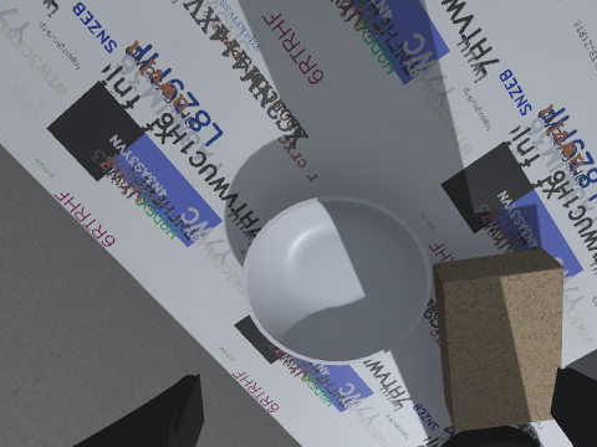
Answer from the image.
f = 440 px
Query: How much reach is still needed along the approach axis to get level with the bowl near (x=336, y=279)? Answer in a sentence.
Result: The axial distance from the jaws to the bowl near (x=336, y=279) is 16.5 cm.
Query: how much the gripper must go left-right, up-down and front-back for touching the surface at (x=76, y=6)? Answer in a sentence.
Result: The fingertips will meet the surface at (x=76, y=6) after a gripper-frame move of 14.8 cm left, 12.6 cm up and 16.5 cm forward.
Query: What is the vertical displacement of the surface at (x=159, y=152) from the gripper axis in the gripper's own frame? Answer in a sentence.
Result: The vertical component of the surface at (x=159, y=152)'s offset from the gripper axis, in the wrist image, is 4.6 cm up.
